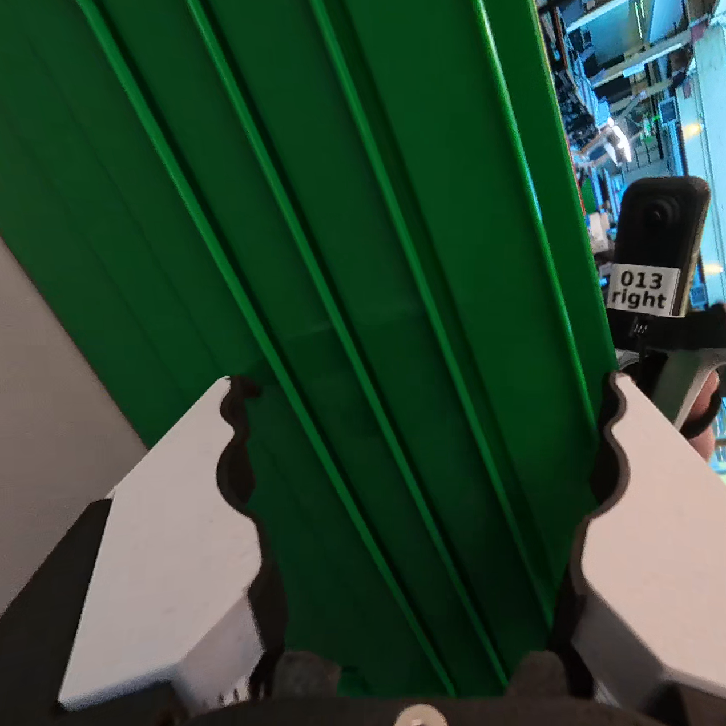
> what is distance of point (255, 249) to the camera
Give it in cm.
14.0 centimetres.
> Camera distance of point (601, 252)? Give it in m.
1.905 metres.
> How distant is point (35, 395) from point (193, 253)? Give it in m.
0.089 metres.
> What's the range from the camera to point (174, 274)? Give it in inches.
6.2 inches.
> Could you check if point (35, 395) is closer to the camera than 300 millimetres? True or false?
True.
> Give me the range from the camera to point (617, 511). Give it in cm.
7.4 centimetres.
